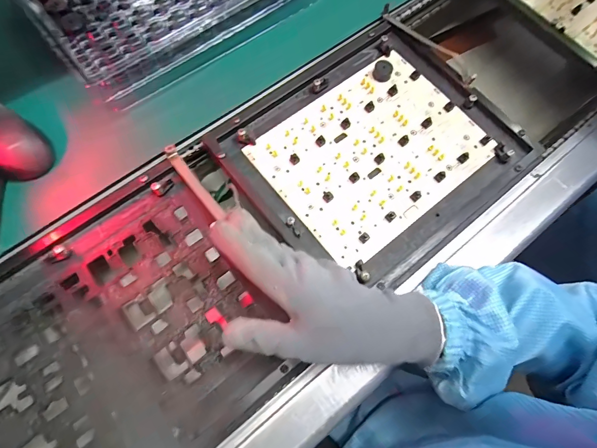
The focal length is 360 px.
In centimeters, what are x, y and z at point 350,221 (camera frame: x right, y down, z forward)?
(5.1, -0.2, 35.4)

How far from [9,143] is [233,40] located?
0.242 m

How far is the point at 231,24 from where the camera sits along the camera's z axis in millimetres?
384

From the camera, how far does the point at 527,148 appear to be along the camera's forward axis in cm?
37.6

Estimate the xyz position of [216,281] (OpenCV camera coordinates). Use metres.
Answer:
(-0.077, 0.053, 0.338)

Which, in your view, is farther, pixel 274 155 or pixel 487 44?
pixel 487 44

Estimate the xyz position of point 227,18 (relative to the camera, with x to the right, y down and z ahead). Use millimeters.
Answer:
(-74, -214, 377)

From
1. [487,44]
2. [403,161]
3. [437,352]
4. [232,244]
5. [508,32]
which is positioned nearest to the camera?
[437,352]

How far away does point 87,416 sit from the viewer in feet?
0.974

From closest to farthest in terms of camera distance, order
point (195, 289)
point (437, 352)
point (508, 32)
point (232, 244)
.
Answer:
point (437, 352) → point (232, 244) → point (195, 289) → point (508, 32)

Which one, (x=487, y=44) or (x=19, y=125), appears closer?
(x=19, y=125)

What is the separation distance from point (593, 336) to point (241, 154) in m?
0.335

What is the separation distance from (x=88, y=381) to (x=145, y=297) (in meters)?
0.080

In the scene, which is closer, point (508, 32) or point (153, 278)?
point (153, 278)

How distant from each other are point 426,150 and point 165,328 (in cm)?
30.8

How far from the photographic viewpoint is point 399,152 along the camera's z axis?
379mm

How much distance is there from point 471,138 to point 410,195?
0.096 m

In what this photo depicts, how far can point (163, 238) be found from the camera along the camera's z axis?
347mm

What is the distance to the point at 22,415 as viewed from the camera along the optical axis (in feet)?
0.973

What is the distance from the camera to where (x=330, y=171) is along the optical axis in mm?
370

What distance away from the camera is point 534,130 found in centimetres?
62.1

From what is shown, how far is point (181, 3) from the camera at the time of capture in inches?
14.72

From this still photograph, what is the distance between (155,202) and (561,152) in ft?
1.371
